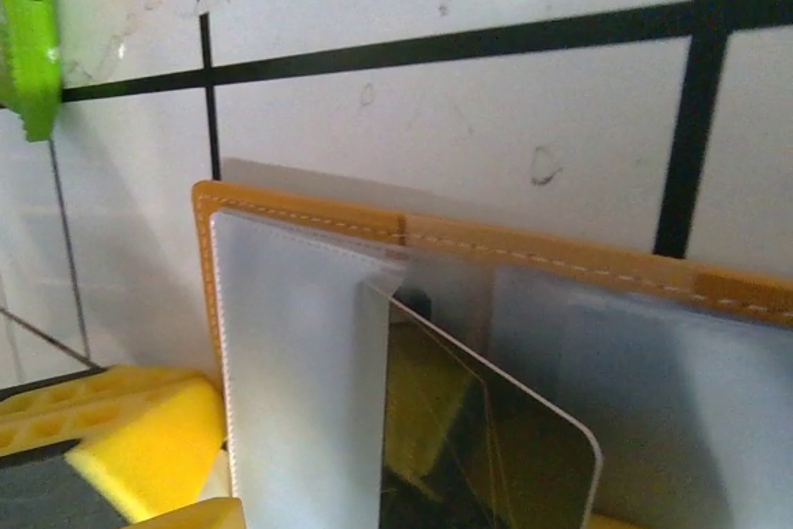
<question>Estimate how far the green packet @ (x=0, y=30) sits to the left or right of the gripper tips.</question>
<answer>10.6 cm to the left</answer>
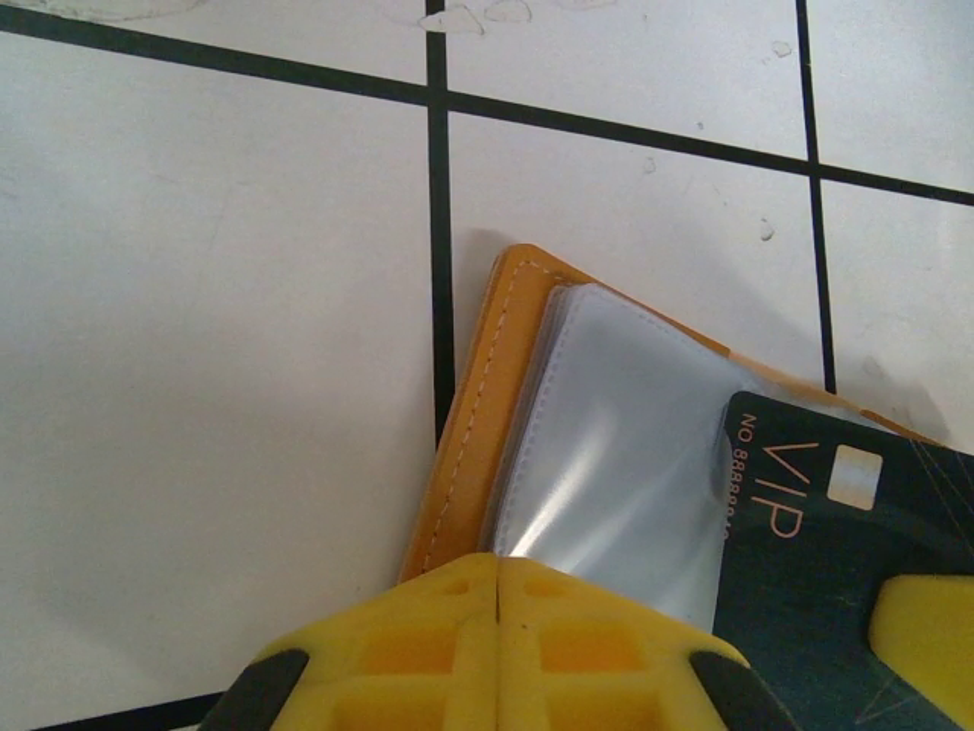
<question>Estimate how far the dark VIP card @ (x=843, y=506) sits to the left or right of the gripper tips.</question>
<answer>6.6 cm to the right</answer>
